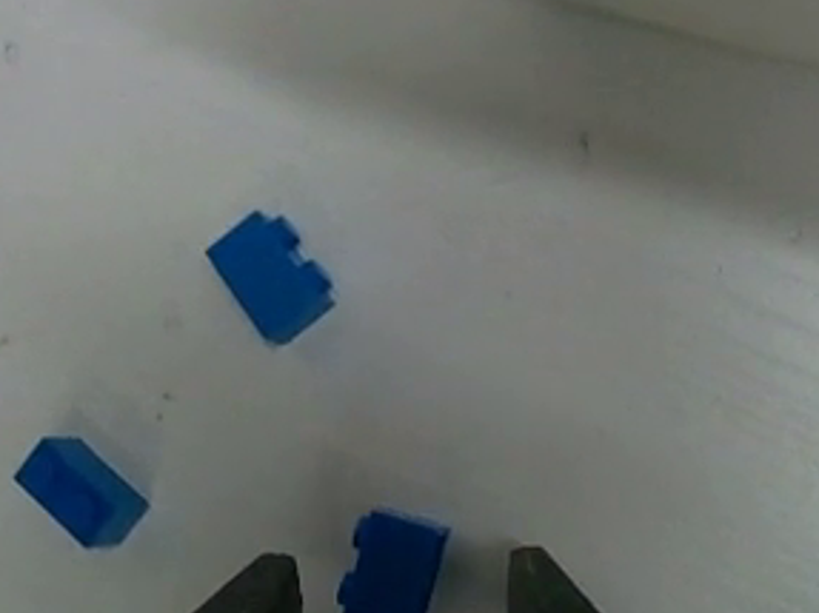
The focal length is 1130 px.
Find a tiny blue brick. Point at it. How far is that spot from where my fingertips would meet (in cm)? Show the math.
Where the fingertips would meet: pixel (402, 576), depth ≈ 14.9 cm
Tiny blue brick: pixel (281, 292), depth ≈ 15.5 cm
Forward = object depth − fingertip depth = 15.5 − 14.9 = 0.6 cm
Right of the fingertips ≈ -1.7 cm
Down from the fingertips ≈ -3.8 cm
Total distance = √(forward² + right² + down²) = √(0.6² + (-1.7)² + (-3.8)²) = 4.2 cm
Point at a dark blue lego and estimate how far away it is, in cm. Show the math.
Location: (383, 594)
Edges: (354, 564), (433, 586)
Span in the image = √((433 − 354)² + (586 − 564)²) = 82 px
Actual span ≈ 1.1 cm
Distance = focal length × actual span / span in the image = 1130 × 1.1 / 82 = 15.2 cm
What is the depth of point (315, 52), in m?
0.16
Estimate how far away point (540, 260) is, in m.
0.15
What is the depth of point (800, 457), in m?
0.14
